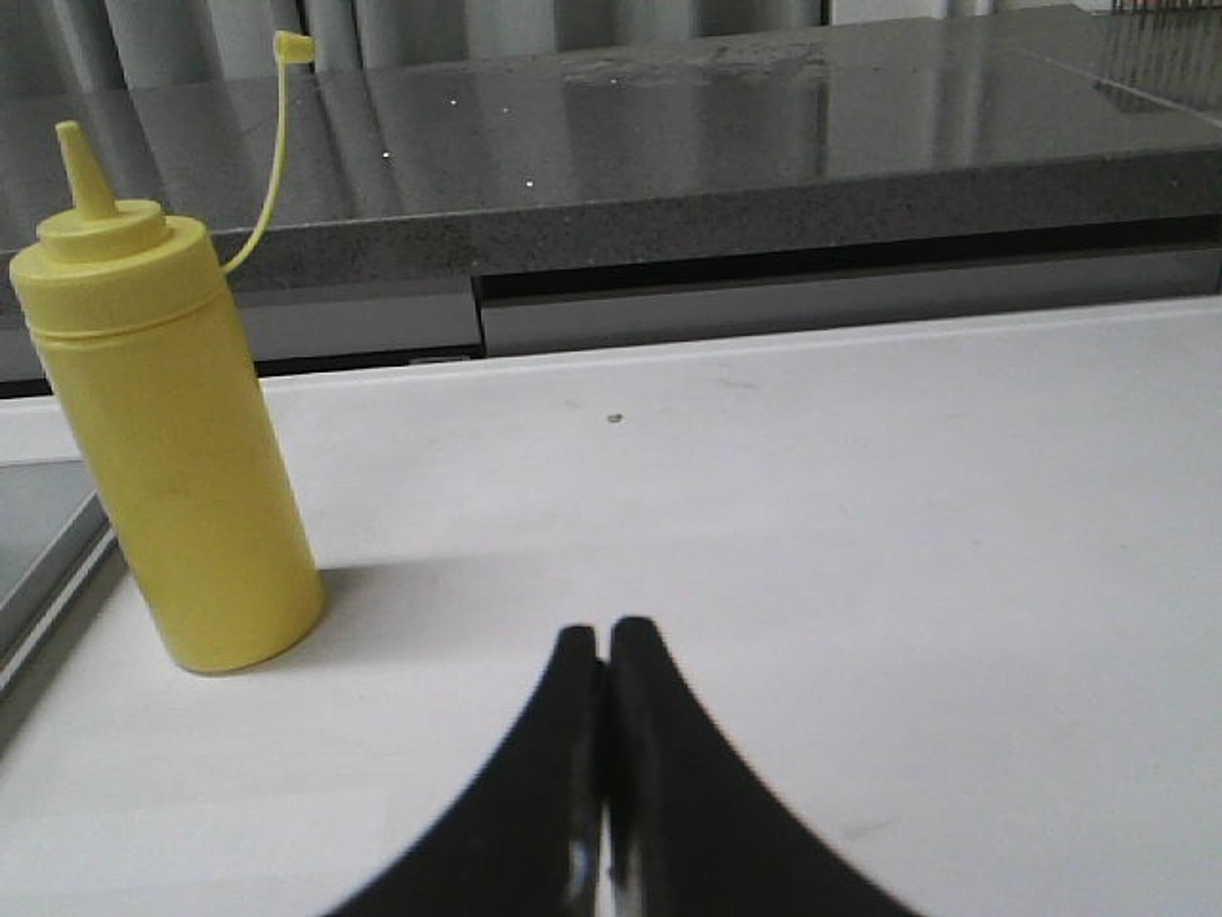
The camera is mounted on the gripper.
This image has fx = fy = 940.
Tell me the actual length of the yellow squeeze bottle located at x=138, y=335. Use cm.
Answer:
20.0 cm.
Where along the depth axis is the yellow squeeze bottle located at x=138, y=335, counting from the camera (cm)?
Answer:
30.5 cm.
